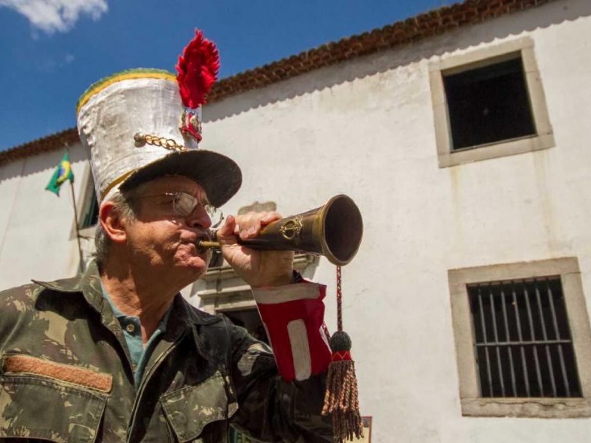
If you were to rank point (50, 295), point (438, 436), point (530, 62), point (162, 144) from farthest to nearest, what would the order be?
point (530, 62) > point (438, 436) > point (162, 144) > point (50, 295)

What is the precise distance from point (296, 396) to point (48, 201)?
10.3 m

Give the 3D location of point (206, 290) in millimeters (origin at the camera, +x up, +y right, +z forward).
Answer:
(-1131, -1451, 7406)

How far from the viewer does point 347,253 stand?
1.83m

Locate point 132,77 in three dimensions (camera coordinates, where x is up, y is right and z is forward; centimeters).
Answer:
(77, -87, 242)

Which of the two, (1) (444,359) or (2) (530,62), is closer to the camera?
(1) (444,359)

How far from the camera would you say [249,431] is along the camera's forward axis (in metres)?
2.00

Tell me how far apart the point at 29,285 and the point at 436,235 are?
16.8 feet

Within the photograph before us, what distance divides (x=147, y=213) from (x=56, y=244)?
8684 millimetres

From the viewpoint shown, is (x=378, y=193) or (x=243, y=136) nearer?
(x=378, y=193)

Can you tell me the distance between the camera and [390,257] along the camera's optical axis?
20.3ft

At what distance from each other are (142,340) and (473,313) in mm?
4781

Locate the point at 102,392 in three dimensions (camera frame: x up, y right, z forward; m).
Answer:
(-0.63, -0.71, 1.66)

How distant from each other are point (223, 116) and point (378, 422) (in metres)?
5.95

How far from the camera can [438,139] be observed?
257 inches

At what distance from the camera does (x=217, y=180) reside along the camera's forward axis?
2.40 m

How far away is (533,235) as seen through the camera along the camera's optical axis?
5555 mm

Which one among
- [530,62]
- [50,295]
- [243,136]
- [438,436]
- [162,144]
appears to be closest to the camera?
[50,295]

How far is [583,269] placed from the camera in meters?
5.20

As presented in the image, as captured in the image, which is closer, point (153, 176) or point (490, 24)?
point (153, 176)

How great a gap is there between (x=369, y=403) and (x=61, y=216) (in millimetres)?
7754

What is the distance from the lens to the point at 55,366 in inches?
64.5

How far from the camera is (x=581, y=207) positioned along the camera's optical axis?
5.47m
